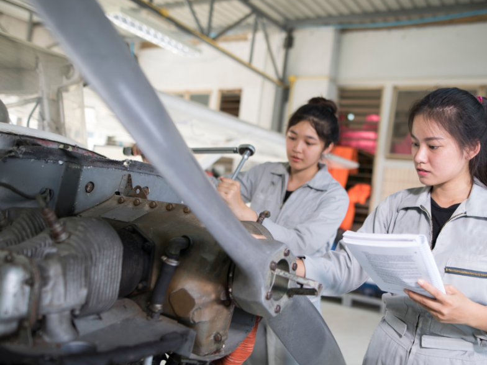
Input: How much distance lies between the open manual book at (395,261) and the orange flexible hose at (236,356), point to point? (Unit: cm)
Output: 41.4 cm.
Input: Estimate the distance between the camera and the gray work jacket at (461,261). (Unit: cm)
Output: 129.7 cm.
